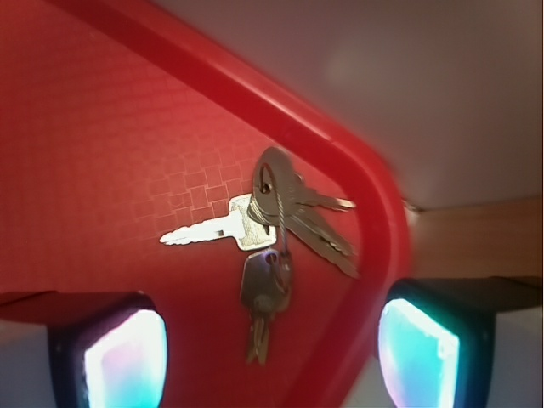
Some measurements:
Query: Measure how far point (196, 307) and point (60, 164) are from each other. Report lengths in centimetres.
Result: 9.1cm.
Query: Depth estimate for point (193, 49), please. Report lengths in centimetres.
Result: 12.1cm.
Query: In this picture, how far from the camera is point (201, 383) (centimetres)?
Result: 12.6cm.
Query: Check: point (218, 187) nearer than 20cm to camera? Return a boolean.
Result: True
Query: How far is point (280, 263) located from point (201, 383) (centimetres)?
Result: 6.7cm.
Query: Can you estimate how far point (161, 116) is from point (218, 187) (centimetres)?
Result: 4.4cm.
Query: Depth reading at point (60, 164) (centimetres)?
Result: 12.4cm.
